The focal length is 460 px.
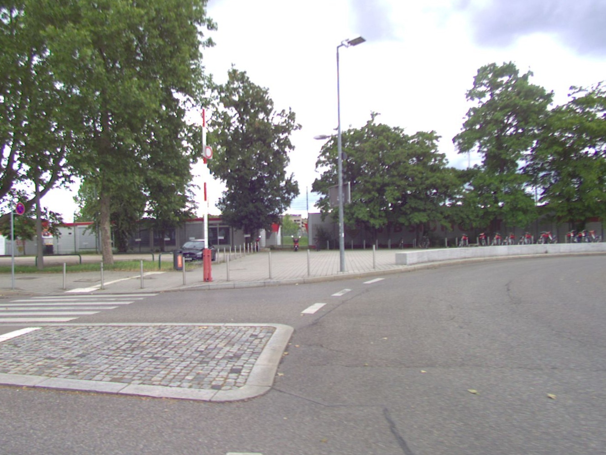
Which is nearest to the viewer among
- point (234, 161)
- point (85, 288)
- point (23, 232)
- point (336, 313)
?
point (336, 313)

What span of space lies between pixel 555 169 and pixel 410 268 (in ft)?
87.0

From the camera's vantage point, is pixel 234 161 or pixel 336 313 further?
pixel 234 161

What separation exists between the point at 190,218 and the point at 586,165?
112 ft

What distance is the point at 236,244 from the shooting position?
154 feet

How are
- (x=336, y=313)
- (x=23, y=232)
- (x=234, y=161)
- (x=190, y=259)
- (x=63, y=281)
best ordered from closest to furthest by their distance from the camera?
(x=336, y=313) < (x=63, y=281) < (x=190, y=259) < (x=234, y=161) < (x=23, y=232)

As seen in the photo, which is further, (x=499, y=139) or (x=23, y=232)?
(x=23, y=232)

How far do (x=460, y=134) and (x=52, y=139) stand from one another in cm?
3349

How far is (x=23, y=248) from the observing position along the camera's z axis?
47055mm

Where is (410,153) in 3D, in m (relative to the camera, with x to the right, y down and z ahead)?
(8.75, -5.89, 39.14)

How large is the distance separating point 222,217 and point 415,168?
715 inches

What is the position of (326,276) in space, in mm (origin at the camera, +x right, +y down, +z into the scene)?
(852, 1784, 17315)

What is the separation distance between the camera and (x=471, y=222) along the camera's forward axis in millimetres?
40135

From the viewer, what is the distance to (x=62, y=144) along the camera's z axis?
19457mm

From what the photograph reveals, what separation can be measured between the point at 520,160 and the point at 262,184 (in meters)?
22.7

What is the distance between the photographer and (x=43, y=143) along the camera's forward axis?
19272mm

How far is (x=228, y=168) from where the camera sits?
1538 inches

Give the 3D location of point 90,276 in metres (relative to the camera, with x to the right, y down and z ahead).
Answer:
(-10.75, 2.39, 21.92)

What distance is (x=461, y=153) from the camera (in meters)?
43.2

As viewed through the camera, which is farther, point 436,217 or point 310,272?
point 436,217

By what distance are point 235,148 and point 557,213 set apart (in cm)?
2961

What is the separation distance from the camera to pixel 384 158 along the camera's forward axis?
125ft

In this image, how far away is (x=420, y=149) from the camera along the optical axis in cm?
3934
